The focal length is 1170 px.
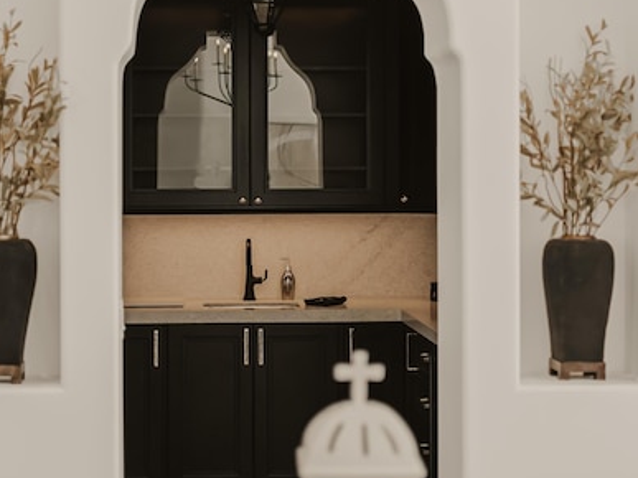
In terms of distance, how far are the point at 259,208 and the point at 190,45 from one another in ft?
3.06

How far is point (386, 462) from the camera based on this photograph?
2.12 metres

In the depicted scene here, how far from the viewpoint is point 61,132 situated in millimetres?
3727

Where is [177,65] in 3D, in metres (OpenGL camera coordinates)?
(-0.75, 0.91, -6.09)

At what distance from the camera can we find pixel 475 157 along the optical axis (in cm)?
385

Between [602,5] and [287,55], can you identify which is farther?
[287,55]

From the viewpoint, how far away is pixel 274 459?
5.97 m

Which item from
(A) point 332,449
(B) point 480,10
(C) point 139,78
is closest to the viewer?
(A) point 332,449

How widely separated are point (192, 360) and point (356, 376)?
3781mm

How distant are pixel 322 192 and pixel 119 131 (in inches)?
99.3

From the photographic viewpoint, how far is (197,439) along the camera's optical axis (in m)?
5.93

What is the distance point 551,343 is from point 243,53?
277 centimetres

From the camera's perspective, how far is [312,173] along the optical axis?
622 centimetres

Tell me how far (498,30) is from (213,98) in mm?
2547

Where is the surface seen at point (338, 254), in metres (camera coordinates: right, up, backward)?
(0.11, -0.09, -6.55)

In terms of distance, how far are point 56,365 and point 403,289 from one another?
3.00 m

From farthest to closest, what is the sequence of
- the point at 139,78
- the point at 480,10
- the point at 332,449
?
the point at 139,78, the point at 480,10, the point at 332,449

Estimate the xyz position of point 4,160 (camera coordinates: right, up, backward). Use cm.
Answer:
(-101, 25, -371)

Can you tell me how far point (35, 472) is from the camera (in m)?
3.74

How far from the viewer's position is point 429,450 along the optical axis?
5094 mm

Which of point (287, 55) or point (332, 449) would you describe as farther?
point (287, 55)

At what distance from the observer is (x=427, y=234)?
6647mm

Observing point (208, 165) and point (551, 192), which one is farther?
point (208, 165)
